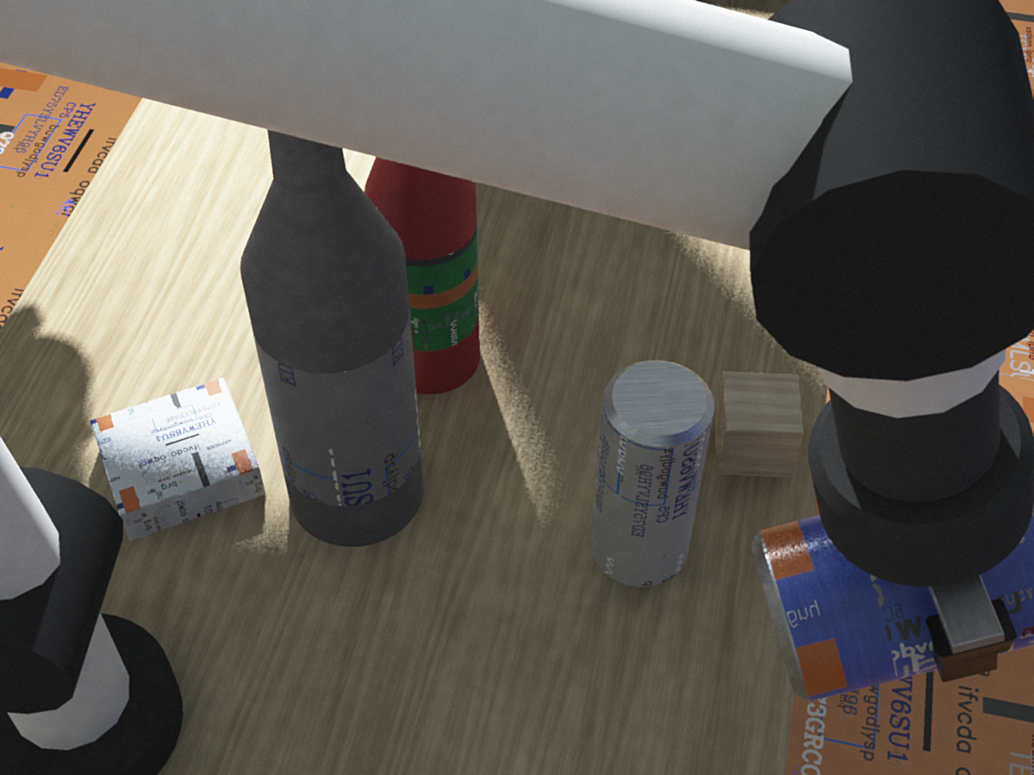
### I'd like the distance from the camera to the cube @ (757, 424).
764 millimeters.

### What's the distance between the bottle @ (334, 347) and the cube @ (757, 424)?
255 millimeters.

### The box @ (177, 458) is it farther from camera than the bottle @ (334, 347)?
Yes.

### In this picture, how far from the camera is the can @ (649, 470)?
660 millimeters.

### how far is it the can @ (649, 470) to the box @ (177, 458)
272 millimeters.

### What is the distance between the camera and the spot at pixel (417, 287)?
758 millimeters.

